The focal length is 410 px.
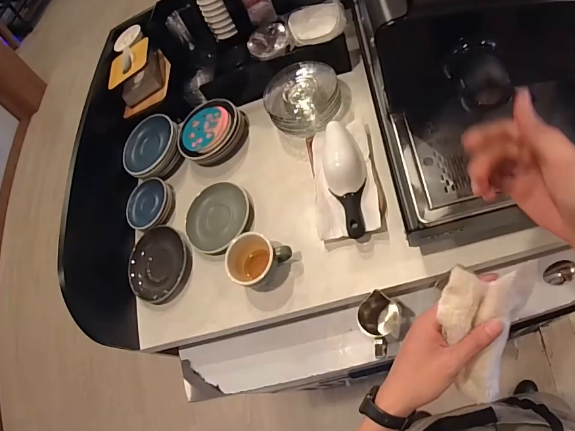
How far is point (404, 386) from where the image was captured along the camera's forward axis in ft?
1.171

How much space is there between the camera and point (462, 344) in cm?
33.8

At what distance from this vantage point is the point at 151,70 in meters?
0.878

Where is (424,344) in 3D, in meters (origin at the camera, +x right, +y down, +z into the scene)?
(0.127, 0.123, 0.356)

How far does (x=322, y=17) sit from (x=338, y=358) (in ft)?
2.123

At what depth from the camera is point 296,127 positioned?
0.801 metres

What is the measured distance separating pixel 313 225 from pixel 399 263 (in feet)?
0.558

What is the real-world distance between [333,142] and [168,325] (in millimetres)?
462

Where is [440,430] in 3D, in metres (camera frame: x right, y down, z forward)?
(0.184, 0.283, 0.448)

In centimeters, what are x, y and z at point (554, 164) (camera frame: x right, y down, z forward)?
(20.3, -4.5, 26.4)

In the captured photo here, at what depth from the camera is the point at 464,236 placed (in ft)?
2.037

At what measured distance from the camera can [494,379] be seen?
0.360m

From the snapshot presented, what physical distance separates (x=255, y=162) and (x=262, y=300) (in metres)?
0.280

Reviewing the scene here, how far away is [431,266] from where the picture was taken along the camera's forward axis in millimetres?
611

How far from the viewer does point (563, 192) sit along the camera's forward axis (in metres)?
0.268

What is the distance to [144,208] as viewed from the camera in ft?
2.749
